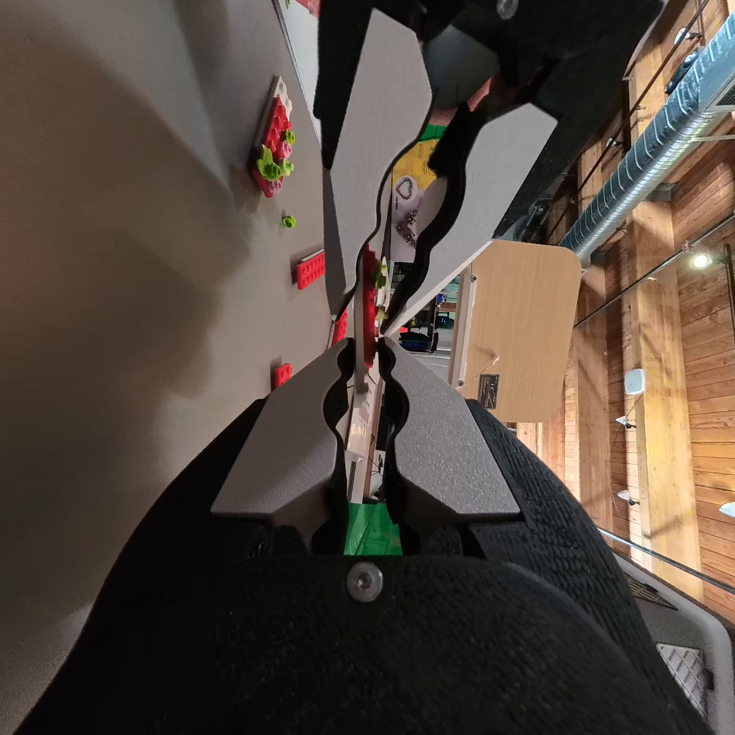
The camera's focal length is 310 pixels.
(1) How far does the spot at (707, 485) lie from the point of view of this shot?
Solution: about 271.1 cm
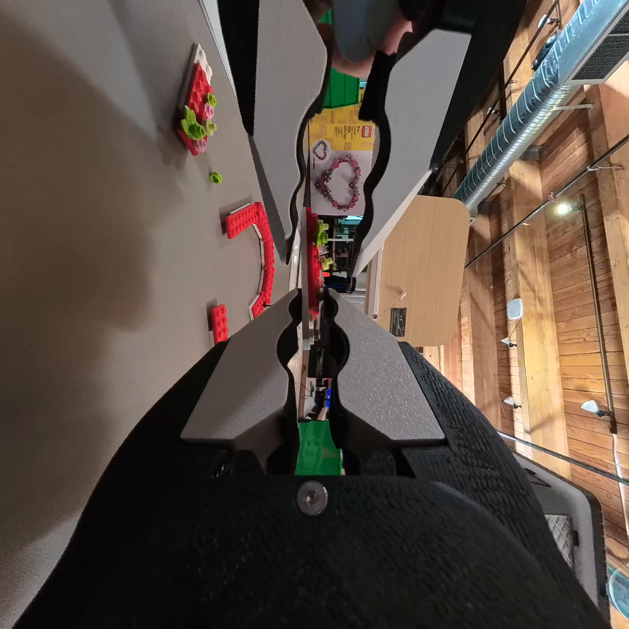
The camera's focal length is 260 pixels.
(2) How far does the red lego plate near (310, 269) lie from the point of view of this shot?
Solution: about 13.4 cm
